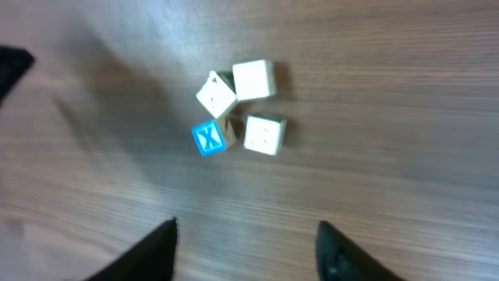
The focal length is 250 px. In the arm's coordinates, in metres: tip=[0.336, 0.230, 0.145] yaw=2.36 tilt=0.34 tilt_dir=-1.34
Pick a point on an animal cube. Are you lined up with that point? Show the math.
Animal cube: at (266, 125)
Going straight down, the gripper lands at: (296, 137)
Gap right in the image ≈ -0.023 m
Gap up in the image ≈ 0.016 m
Image right, in the arm's axes = (cos(yaw), sin(yaw)) = (cos(2.36), sin(2.36)) = (-0.710, 0.704)
Image up, in the arm's axes = (-sin(yaw), cos(yaw)) = (-0.704, -0.710)
Move = gap right · image right + gap up · image up = -0.023 · (-0.710, 0.704) + 0.016 · (-0.704, -0.710) = (0.005, -0.028) m
Goal = tip + move = (0.336, 0.230) + (0.005, -0.028) = (0.341, 0.202) m
Distance to move = √(0.005² + (-0.028)²) = 0.028 m
Lined up (within 0.02 m)? 0.028 ≥ 0.02, so no
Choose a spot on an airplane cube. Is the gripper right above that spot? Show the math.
Airplane cube: at (253, 72)
Going straight down, the gripper lands at: (296, 137)
Gap right in the image ≈ -0.034 m
Gap up in the image ≈ 0.060 m
Image right, in the arm's axes = (cos(yaw), sin(yaw)) = (cos(2.36), sin(2.36)) = (-0.710, 0.704)
Image up, in the arm's axes = (-sin(yaw), cos(yaw)) = (-0.704, -0.710)
Move = gap right · image right + gap up · image up = -0.034 · (-0.710, 0.704) + 0.060 · (-0.704, -0.710) = (-0.018, -0.067) m
Goal = tip + move = (0.336, 0.230) + (-0.018, -0.067) = (0.318, 0.163) m
Distance to move = √((-0.018)² + (-0.067)²) = 0.069 m
Lined up (within 0.02 m)? 0.069 ≥ 0.02, so no
